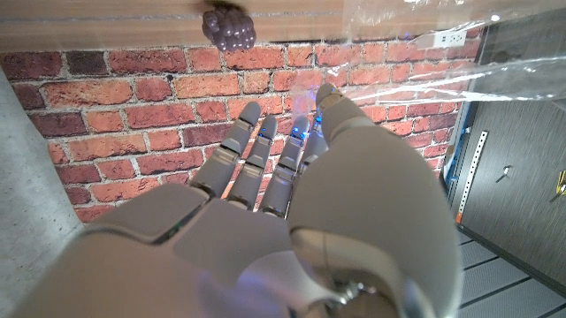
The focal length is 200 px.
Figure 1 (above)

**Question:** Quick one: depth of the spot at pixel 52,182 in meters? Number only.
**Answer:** 0.58

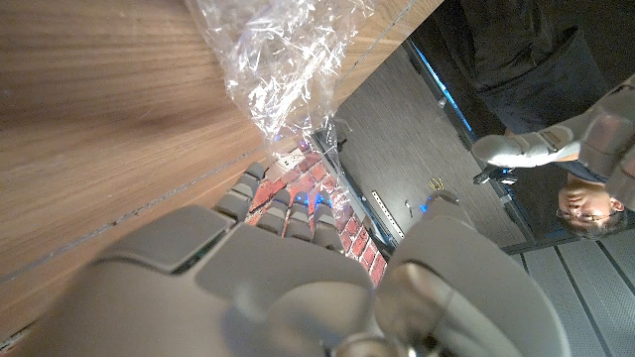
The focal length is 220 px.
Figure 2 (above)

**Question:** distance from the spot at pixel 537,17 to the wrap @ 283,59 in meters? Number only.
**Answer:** 1.22

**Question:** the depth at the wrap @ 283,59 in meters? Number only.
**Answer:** 0.15

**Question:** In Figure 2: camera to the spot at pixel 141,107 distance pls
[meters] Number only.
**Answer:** 0.14

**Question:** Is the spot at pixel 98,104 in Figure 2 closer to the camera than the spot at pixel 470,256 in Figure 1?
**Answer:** Yes.

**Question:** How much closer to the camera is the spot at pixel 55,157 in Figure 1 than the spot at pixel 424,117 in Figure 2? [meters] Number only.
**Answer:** 1.17

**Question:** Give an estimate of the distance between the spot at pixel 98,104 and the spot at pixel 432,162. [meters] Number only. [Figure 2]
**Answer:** 1.99

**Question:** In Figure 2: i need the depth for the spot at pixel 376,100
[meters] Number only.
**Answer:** 1.82

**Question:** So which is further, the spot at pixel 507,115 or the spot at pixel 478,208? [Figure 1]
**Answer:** spot at pixel 478,208

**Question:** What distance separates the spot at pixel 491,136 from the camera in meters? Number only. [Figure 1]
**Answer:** 1.66

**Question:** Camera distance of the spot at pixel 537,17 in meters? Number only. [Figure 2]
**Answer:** 0.85

